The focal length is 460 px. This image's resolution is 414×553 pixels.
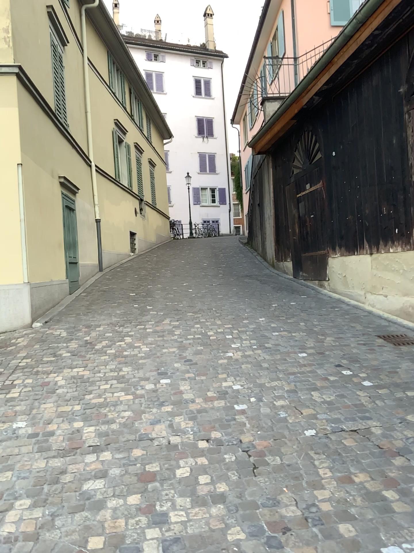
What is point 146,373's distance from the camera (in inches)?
175

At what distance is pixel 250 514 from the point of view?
229 centimetres

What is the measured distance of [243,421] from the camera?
3.35 m

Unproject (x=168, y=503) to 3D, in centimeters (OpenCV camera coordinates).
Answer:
(-21, 119, 239)

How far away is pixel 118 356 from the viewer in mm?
4977

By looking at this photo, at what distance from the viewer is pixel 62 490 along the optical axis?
2.54 m

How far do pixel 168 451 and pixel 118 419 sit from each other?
65 centimetres

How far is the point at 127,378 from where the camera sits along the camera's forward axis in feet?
14.2

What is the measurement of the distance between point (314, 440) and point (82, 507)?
4.92 ft

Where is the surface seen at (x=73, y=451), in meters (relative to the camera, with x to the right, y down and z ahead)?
(-0.87, 1.14, 2.97)

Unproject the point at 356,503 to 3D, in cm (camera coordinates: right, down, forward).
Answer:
(76, 117, 235)

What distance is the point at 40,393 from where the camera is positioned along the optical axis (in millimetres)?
3967

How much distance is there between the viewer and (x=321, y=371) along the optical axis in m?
4.32

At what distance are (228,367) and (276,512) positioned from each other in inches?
90.1

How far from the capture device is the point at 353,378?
4.11m
